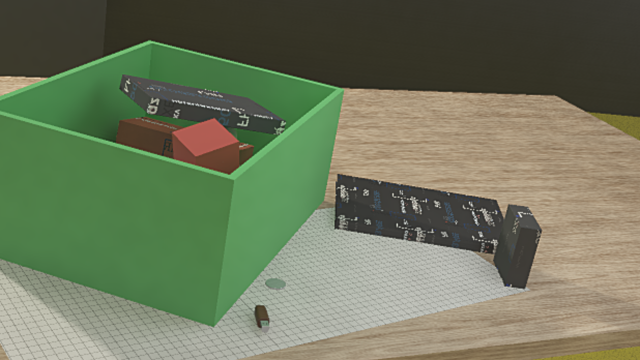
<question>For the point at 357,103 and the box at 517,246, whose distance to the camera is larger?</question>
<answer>The point at 357,103.</answer>
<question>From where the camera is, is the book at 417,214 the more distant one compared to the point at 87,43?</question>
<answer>No.</answer>
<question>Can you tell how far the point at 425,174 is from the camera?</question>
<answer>1465 millimetres.</answer>
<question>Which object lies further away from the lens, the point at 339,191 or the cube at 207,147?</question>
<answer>The point at 339,191.</answer>
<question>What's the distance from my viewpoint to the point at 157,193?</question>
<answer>902 millimetres.</answer>
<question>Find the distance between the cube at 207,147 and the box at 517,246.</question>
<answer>411 millimetres.</answer>
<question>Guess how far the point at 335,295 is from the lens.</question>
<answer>1040 millimetres.</answer>
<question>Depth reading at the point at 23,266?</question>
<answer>984 millimetres.</answer>
